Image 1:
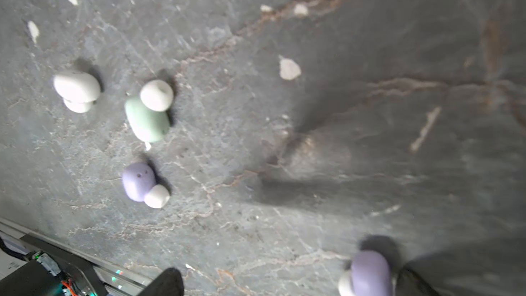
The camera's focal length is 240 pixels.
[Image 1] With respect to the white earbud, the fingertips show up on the right side of the frame.
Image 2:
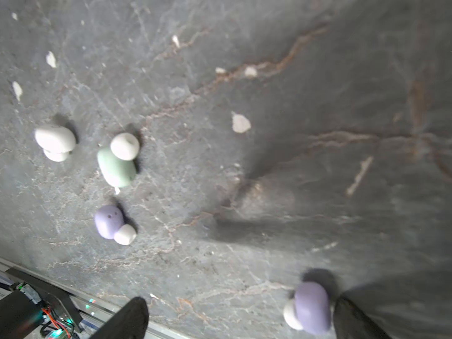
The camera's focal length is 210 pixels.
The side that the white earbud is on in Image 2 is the left.
